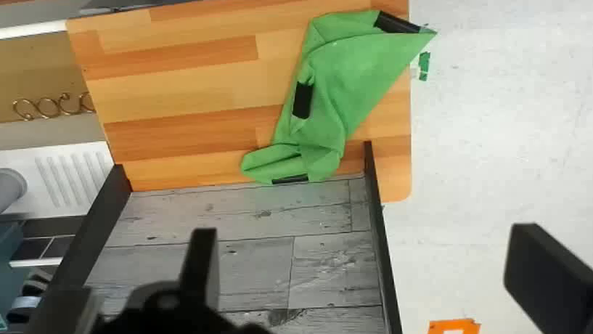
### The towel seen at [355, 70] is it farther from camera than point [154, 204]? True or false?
false

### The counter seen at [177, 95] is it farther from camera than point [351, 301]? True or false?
true

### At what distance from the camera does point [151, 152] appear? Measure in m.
0.711 metres

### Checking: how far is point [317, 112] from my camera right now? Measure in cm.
65.0 centimetres

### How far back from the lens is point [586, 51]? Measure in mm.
1121 millimetres

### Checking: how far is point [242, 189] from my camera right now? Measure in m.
0.721 metres

